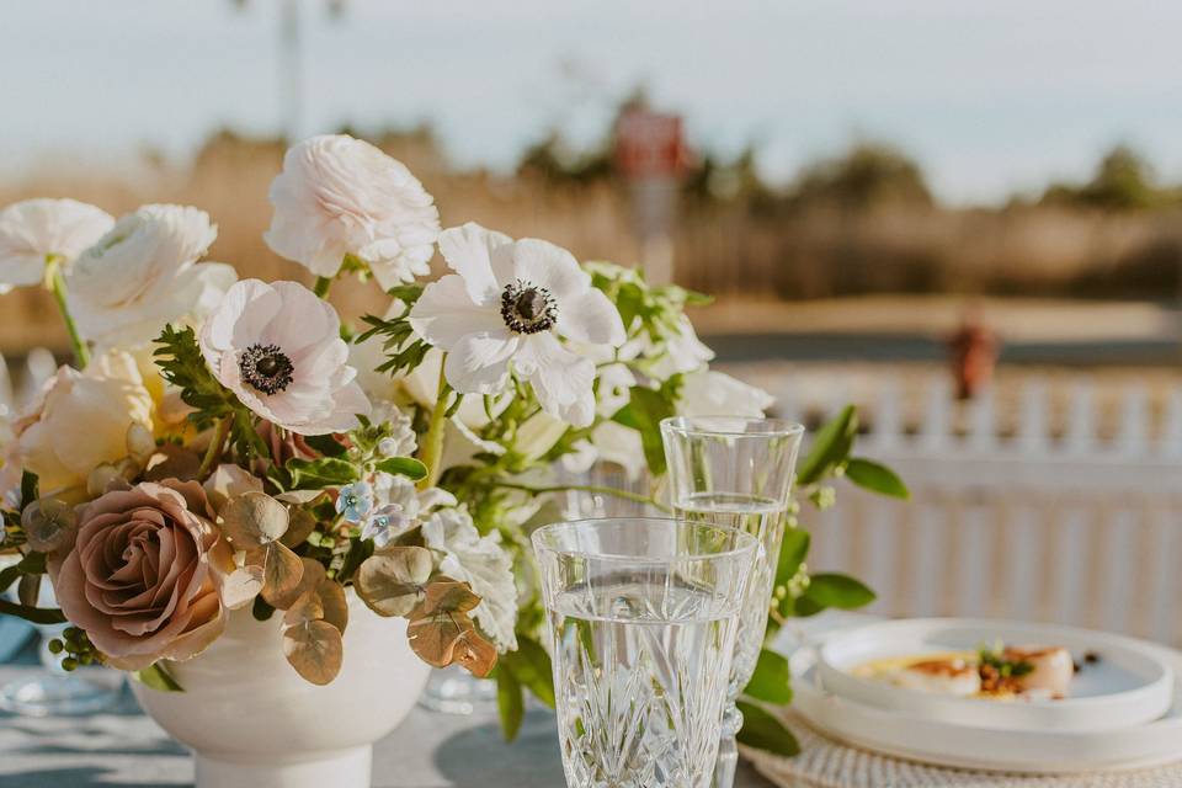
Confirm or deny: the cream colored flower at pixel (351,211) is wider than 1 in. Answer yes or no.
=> yes
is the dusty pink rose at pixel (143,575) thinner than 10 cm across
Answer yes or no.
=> yes
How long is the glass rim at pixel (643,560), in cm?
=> 8.4
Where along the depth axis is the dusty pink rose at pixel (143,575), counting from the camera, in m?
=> 0.740
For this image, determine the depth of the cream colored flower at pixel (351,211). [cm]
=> 77.4
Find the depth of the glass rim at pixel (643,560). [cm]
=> 71.3
